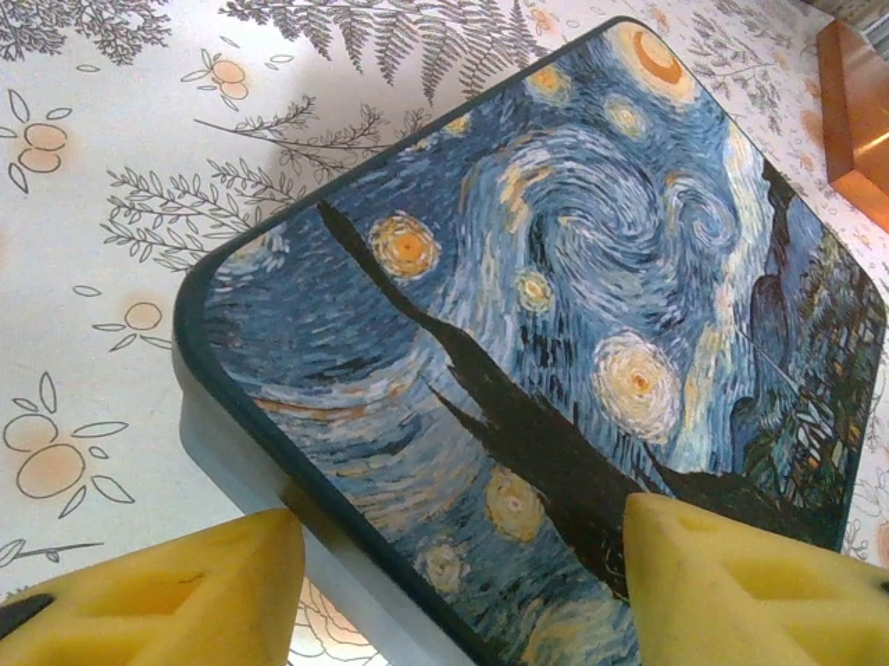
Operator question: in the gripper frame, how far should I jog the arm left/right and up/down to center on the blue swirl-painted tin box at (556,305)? It's 20 millimetres to the right and 28 millimetres up.
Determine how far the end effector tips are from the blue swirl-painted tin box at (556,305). The gap is 49 millimetres.
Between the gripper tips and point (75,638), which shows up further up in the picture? In the picture, the gripper tips appear further up.
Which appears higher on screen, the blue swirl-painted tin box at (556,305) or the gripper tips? In the photo, the blue swirl-painted tin box at (556,305) appears higher than the gripper tips.
